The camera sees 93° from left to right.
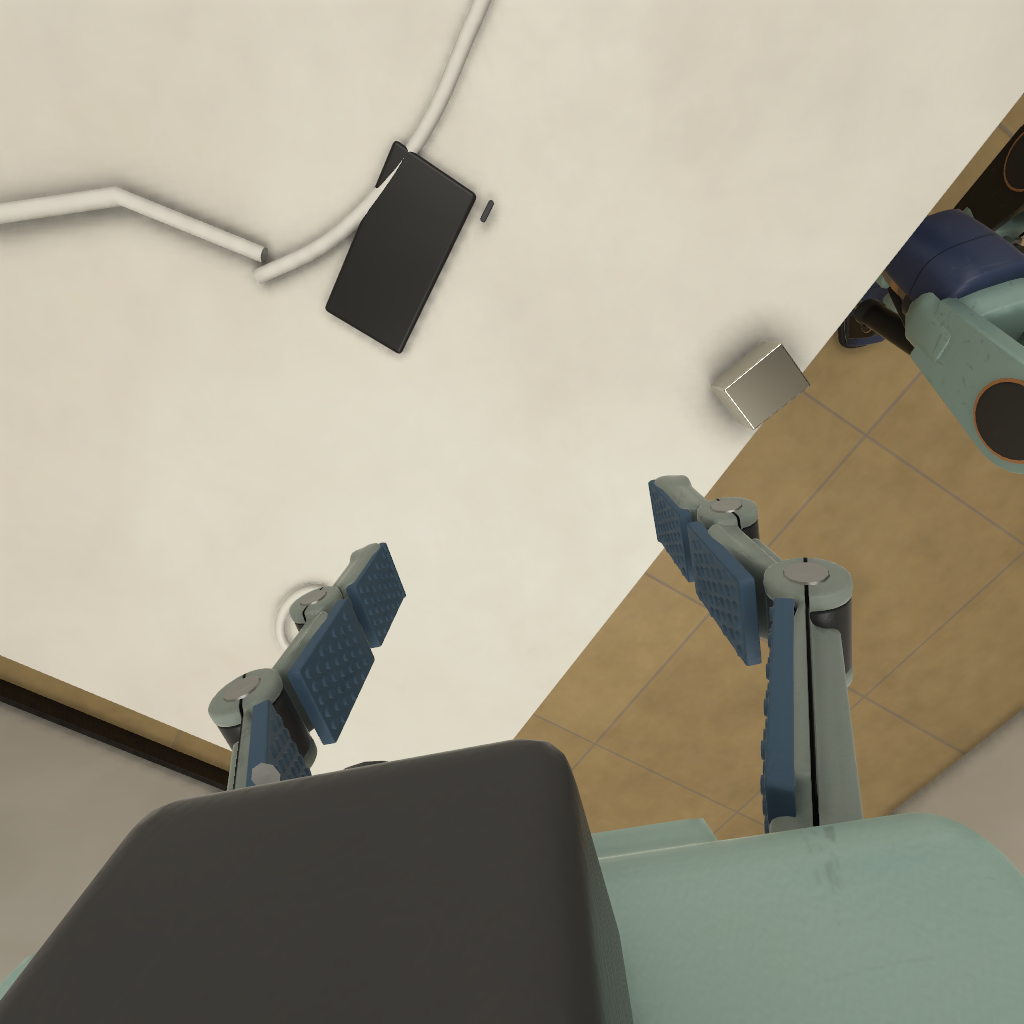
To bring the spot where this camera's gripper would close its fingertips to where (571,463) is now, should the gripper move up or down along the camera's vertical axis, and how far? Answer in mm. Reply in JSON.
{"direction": "up", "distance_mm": 66}

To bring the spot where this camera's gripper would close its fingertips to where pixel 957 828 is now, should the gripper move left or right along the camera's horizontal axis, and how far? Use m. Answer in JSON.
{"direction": "right", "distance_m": 0.033}

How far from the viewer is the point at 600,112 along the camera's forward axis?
0.392 metres

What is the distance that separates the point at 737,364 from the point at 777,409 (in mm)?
56

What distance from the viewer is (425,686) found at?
60.6cm

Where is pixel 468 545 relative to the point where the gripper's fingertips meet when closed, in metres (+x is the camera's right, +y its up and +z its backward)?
(-0.051, -0.021, -0.363)

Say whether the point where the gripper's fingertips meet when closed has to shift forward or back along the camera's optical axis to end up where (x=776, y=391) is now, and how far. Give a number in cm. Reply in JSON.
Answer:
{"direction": "forward", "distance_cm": 26.3}

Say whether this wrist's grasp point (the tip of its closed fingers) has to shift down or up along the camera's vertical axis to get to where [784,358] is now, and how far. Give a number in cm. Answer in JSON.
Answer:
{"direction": "up", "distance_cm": 15.0}

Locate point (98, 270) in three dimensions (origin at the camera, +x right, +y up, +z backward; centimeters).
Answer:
(-37.5, 21.9, -44.1)

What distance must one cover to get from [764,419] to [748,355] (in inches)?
2.44

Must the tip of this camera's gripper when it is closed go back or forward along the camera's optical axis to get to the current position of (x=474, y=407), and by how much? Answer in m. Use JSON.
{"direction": "forward", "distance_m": 0.308}

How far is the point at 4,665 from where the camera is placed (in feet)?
5.045

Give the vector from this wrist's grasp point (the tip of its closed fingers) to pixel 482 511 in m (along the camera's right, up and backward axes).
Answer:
(-0.035, 0.017, -0.348)

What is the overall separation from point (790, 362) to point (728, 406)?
0.061 metres

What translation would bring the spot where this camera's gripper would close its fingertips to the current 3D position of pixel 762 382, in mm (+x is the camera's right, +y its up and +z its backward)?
(219, 131, -260)

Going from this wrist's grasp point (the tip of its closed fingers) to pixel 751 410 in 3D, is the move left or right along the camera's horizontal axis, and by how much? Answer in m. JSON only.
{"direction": "right", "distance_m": 0.214}

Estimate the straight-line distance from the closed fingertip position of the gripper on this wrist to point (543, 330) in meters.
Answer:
0.337

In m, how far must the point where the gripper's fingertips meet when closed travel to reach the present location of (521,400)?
0.329

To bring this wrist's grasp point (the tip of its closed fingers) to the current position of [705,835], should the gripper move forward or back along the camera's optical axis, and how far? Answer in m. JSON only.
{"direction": "back", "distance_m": 0.123}

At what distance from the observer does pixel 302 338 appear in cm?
45.9
